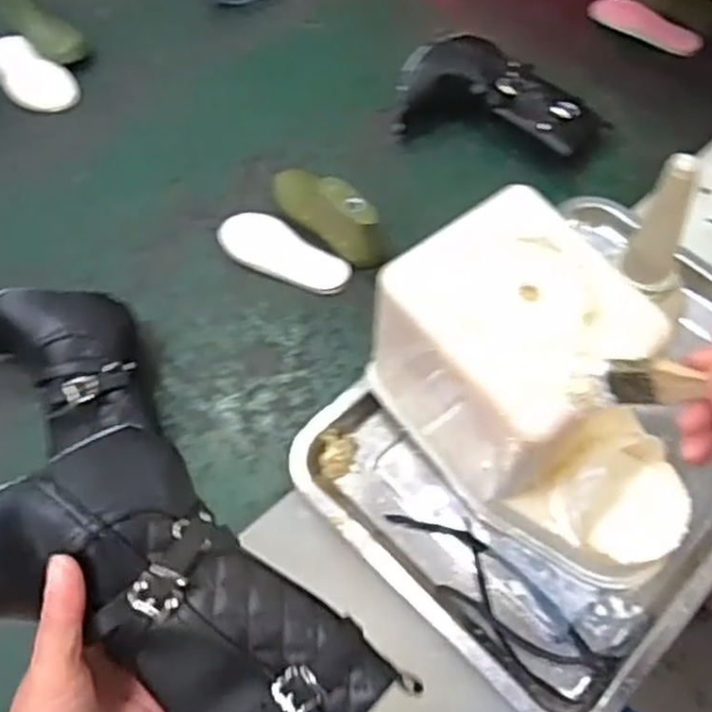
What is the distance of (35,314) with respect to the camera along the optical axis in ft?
2.105

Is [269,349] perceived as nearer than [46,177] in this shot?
Yes

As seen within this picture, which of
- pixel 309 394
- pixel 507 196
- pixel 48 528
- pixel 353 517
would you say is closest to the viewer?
pixel 48 528

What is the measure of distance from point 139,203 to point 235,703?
21.89 inches

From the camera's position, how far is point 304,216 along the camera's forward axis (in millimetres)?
744

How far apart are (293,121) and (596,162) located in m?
0.337

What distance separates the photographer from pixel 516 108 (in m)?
0.787

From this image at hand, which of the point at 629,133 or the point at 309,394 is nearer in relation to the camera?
the point at 309,394

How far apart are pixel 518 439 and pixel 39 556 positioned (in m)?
0.249

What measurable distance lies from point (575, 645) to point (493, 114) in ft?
1.723

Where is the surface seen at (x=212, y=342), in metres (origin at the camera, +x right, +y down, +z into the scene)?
(-0.130, -0.013, 0.715)

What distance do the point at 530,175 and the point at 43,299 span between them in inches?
19.22

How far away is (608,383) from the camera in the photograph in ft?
1.092

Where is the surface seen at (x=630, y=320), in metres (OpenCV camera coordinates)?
(0.171, -0.022, 0.458)

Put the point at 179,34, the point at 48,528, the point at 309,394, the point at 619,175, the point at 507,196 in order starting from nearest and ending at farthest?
1. the point at 48,528
2. the point at 507,196
3. the point at 309,394
4. the point at 619,175
5. the point at 179,34

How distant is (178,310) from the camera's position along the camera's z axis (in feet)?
2.397

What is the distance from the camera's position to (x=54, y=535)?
355mm

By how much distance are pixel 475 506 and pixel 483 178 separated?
15.07 inches

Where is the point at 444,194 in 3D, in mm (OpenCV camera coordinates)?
(93, -168, 782)

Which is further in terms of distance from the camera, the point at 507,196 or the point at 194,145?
the point at 194,145

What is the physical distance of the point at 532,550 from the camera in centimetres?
55.1

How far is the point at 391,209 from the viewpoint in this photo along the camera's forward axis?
2.522 ft

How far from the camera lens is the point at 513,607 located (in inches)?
21.08
